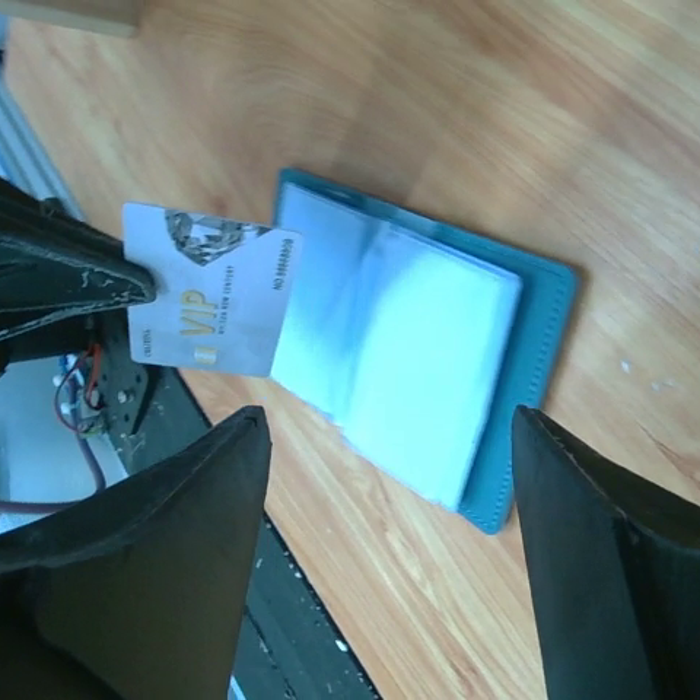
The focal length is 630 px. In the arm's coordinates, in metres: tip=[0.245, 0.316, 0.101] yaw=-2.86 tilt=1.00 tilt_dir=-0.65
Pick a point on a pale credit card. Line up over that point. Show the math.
Pale credit card: at (220, 261)
Spot straight below the gripper: (539, 376)
Offset right in the image ≈ -0.077 m
Offset up in the image ≈ 0.038 m
Image right, in the arm's axes = (cos(yaw), sin(yaw)) = (cos(-2.86), sin(-2.86)) = (-0.961, -0.278)
Image up, in the arm's axes = (-sin(yaw), cos(yaw)) = (0.278, -0.961)
Move = offset right × image right + offset up × image up = -0.077 × (-0.961, -0.278) + 0.038 × (0.278, -0.961) = (0.085, -0.015) m
Target = tip + move = (0.245, 0.316) + (0.085, -0.015) = (0.330, 0.301) m
Length of the move = √(0.085² + (-0.015)²) = 0.086 m
Lined up before moving (within 0.02 m)? 0.086 ≥ 0.02, so no
